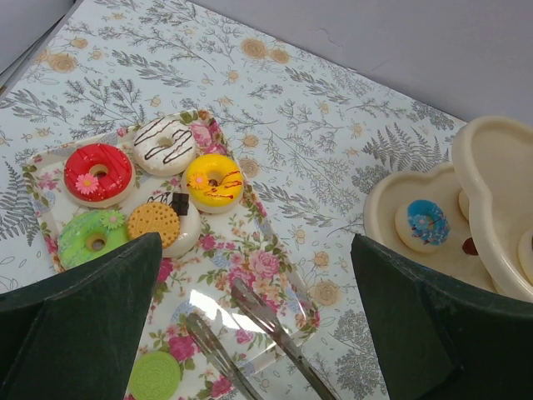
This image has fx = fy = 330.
Which image direction, right or left, takes a centred tool away from the lime-green donut at (93, 228)? -> right
Scanning the photo from top to bottom, do you reach the lime-green donut at (93, 228) after the white donut at (163, 143)? -> yes
If the two vertical halves of the frame changed places, would the white donut at (163, 143) be found to the left of the centre line? -> no
